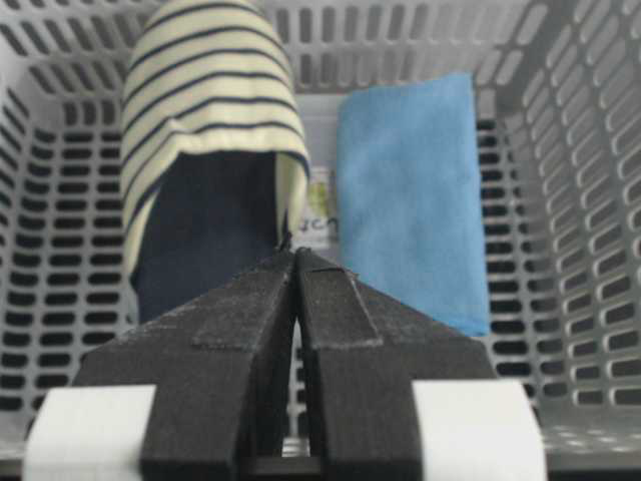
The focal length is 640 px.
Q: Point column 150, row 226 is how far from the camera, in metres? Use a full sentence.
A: The range from the camera to point column 150, row 226 is 0.355 metres.
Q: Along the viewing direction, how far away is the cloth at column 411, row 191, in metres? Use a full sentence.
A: The cloth at column 411, row 191 lies at roughly 0.352 metres from the camera.
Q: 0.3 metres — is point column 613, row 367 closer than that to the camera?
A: No.
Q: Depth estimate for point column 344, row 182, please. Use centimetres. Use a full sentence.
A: From the viewpoint of this photo, point column 344, row 182 is 36.2 centimetres away.
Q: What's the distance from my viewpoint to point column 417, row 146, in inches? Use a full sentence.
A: In camera coordinates, point column 417, row 146 has a depth of 14.1 inches.
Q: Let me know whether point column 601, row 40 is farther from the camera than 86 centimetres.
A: No.
